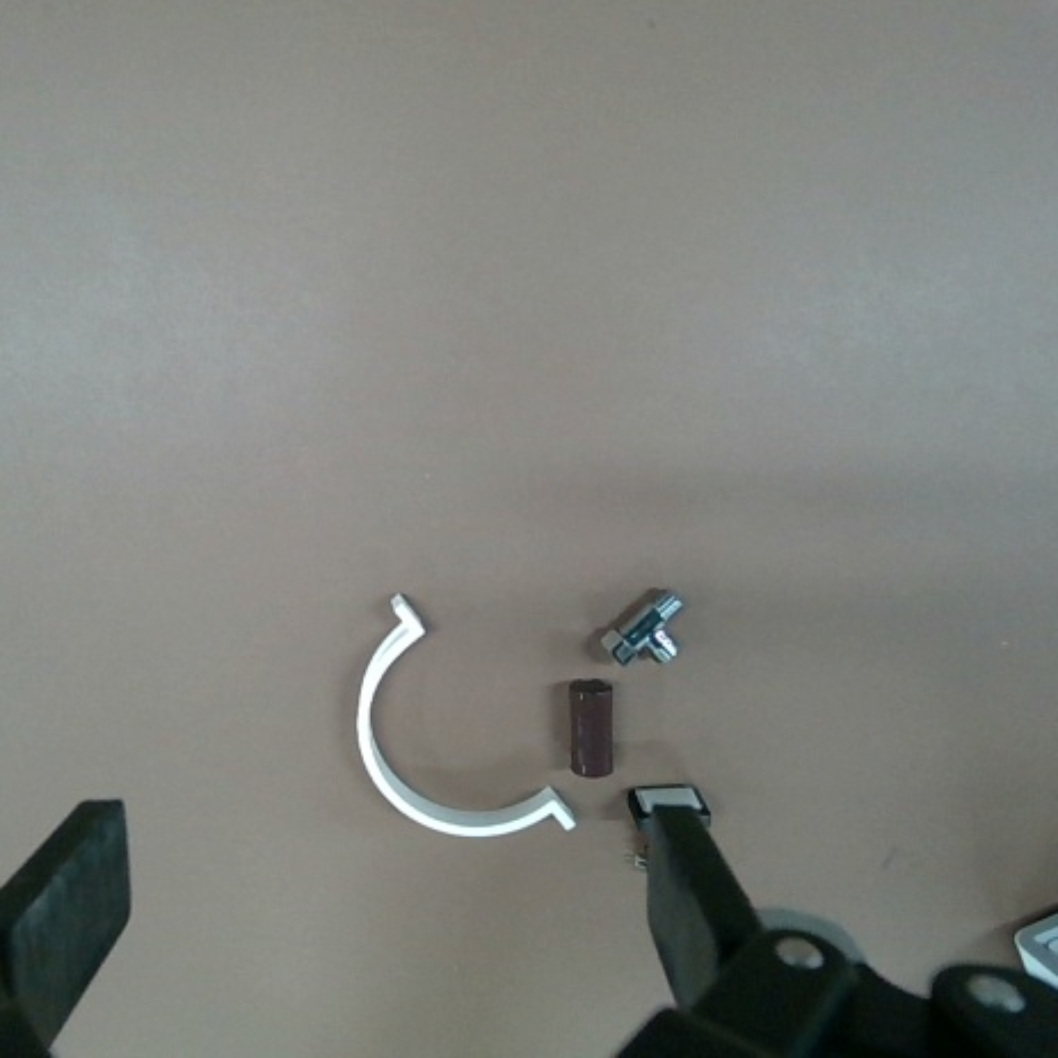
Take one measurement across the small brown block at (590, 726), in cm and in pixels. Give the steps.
True size ≈ 6.5 cm
Edges: (590, 679), (590, 775)
Size in the image = 775 - 679 = 96 px
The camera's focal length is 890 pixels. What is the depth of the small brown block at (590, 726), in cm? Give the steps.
Depth = focal length × true size / size in the image = 890 × 6.5 / 96 = 60.3 cm
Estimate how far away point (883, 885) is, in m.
0.65
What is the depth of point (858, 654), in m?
0.62
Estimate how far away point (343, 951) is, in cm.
63.5
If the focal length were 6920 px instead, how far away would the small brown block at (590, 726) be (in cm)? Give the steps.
Depth = focal length × true size / size in the image = 6920 × 6.5 / 96 = 468.5 cm
